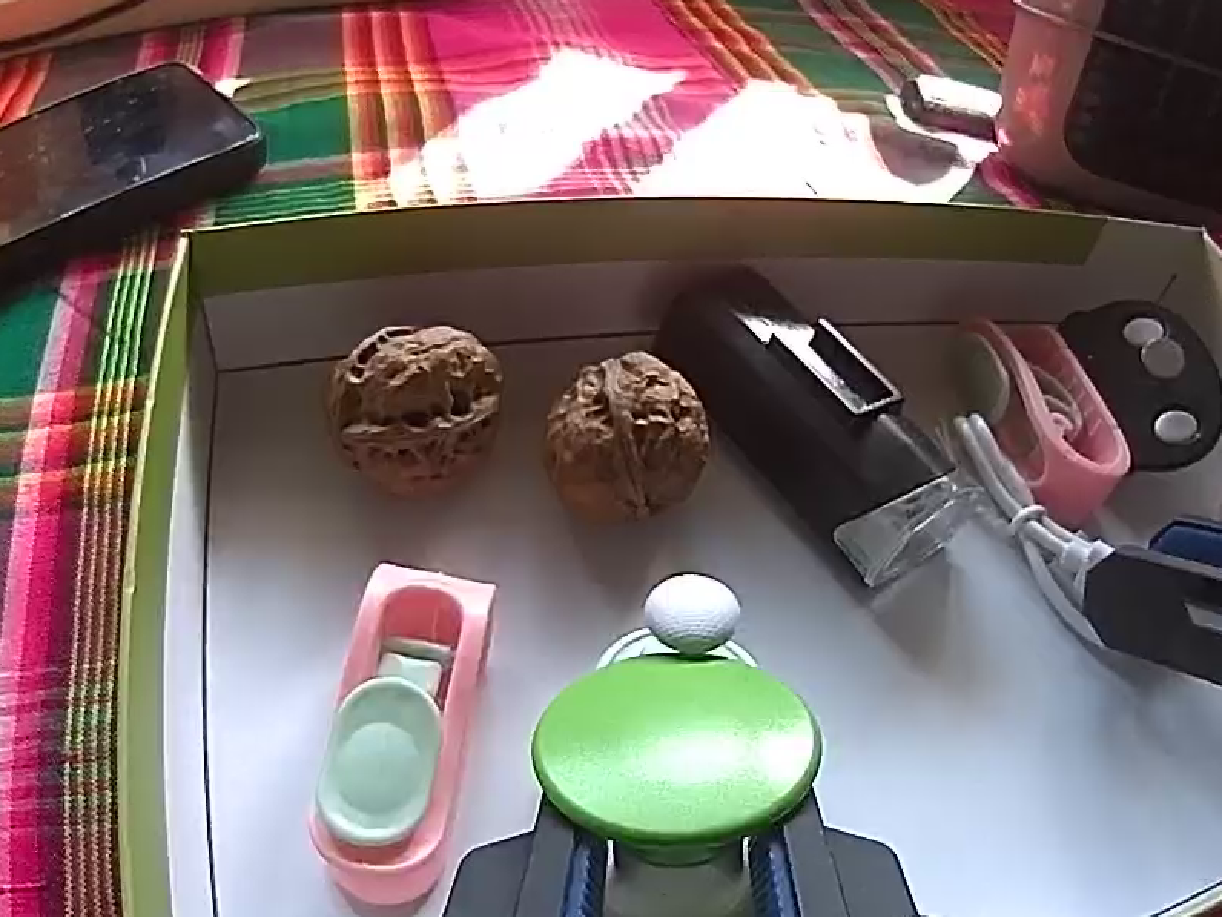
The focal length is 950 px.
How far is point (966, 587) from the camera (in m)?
0.173
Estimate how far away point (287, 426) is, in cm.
16.7
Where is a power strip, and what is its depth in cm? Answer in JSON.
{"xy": [184, 0], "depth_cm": 27.2}
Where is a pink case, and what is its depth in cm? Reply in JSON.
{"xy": [404, 739], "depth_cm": 11.2}
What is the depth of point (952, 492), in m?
0.159
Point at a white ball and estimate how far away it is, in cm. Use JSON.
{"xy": [691, 616], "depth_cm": 12.1}
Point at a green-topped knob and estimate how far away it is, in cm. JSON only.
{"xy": [676, 747], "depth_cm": 10.2}
